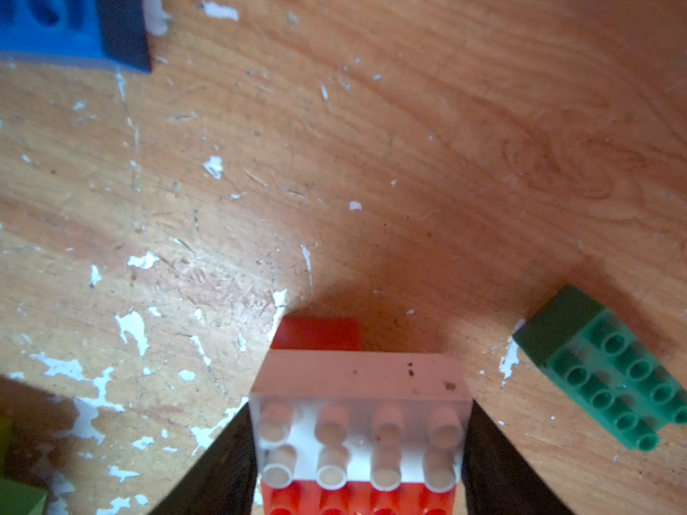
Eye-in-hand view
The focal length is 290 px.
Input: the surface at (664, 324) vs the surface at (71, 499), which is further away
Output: The surface at (71, 499) is further.
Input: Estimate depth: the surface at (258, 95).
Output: Roughly 9.9 cm from the viewpoint.
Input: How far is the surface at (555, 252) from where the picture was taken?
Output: Approximately 11.1 cm.
